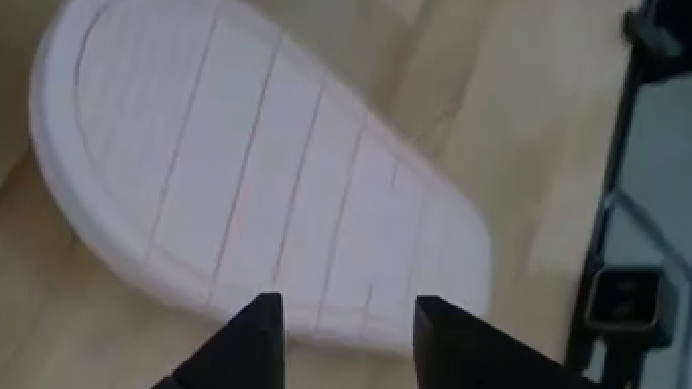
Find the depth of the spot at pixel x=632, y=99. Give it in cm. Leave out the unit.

54.1

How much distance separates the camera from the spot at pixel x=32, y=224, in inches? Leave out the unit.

8.8

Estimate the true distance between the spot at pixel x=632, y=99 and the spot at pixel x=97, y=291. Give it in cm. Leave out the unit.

46.2

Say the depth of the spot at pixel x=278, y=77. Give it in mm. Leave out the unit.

222

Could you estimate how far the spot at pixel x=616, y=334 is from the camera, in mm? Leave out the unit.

411

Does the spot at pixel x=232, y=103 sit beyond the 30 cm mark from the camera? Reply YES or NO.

NO

